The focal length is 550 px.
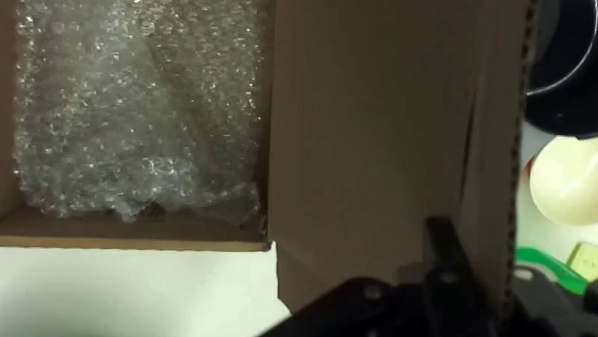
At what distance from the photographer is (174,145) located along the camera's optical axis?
1.180 feet

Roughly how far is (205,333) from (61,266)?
13.2 cm

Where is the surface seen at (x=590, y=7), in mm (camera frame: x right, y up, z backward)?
(215, 119, -392)

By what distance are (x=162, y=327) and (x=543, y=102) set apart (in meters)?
0.365

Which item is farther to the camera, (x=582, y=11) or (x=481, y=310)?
(x=582, y=11)

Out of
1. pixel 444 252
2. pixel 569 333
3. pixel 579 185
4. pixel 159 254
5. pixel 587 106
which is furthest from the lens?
pixel 159 254

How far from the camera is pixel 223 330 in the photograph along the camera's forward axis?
19.12 inches

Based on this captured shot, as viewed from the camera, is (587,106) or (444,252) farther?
(587,106)

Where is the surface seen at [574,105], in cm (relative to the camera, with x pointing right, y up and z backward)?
(19.6, 4.5, -37.8)

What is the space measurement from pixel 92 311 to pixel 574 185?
0.414m

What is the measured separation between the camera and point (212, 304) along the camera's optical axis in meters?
0.479

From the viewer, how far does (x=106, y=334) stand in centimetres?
49.3

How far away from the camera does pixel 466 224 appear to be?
138mm

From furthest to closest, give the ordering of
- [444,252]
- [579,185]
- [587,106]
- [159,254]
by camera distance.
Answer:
[159,254]
[579,185]
[587,106]
[444,252]

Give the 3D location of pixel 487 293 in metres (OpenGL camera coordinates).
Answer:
(0.043, -0.028, -0.121)

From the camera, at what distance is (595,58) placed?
1.297ft

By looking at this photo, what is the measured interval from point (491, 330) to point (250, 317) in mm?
405

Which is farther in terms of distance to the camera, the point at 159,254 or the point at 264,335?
the point at 159,254

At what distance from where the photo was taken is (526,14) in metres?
0.109

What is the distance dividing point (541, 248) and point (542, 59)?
0.159m

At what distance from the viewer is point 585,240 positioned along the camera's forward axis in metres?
0.447

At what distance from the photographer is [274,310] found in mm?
478
